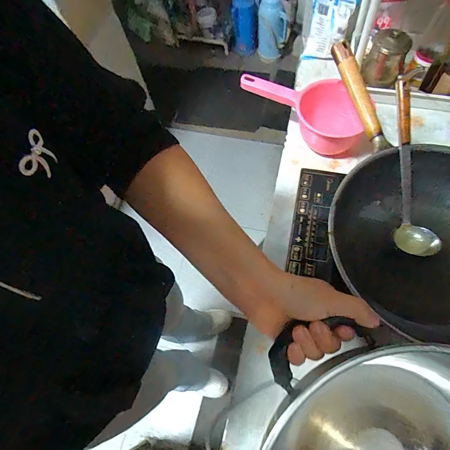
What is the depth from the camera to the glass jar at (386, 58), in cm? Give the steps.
Opposite edges: (398, 29), (372, 87)
True span across the view ~ 14.7 cm
Apparent span = sqrt((398 - 372)**2 + (87 - 29)**2) = 64 px
Focal length ~ 290 px
Depth = focal length * true span / apparent span = 290 * 14.7 / 64 = 66.6 cm
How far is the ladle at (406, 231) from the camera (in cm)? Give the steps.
Opposite edges: (398, 76), (435, 255)
True span across the view ~ 30.9 cm
Apparent span = sqrt((435 - 398)**2 + (255 - 76)**2) = 183 px
Depth = focal length * true span / apparent span = 290 * 30.9 / 183 = 49.0 cm
